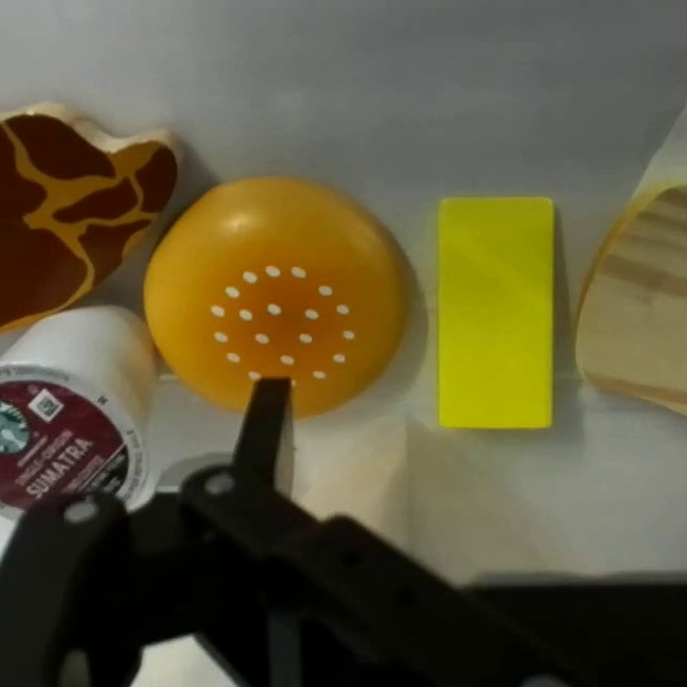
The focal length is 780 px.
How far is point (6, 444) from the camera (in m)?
0.187
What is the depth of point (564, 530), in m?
0.261
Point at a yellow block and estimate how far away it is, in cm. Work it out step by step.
Position in the image: (495, 232)
Edge pixels: (496, 198), (496, 428)
Size in pixels = 428 - 198 = 230 px
Physical size ~ 6.2 cm
Depth = focal length * physical size / size in pixels = 780 * 6.2 / 230 = 21.0 cm
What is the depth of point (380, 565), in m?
0.090
